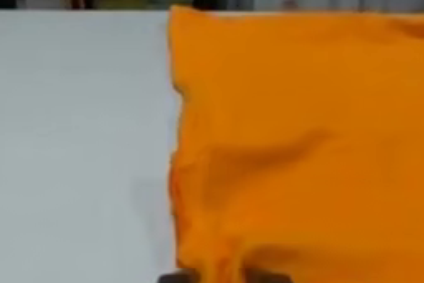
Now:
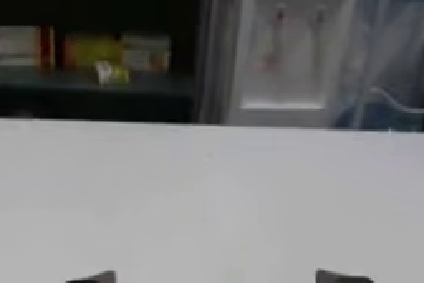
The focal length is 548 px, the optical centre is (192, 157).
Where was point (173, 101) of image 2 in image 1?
hidden
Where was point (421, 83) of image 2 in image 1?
out of view
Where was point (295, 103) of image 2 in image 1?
hidden
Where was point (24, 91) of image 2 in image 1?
hidden
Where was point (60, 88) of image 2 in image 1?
hidden
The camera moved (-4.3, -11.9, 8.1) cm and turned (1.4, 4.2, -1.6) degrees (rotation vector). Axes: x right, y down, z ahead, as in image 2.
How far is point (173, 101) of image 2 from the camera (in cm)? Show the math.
In image 1: hidden, so can't triangulate
Estimated depth ≈ 153.4 cm
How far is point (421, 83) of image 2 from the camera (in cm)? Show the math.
In image 1: out of view, so can't triangulate
Estimated depth ≈ 186.5 cm
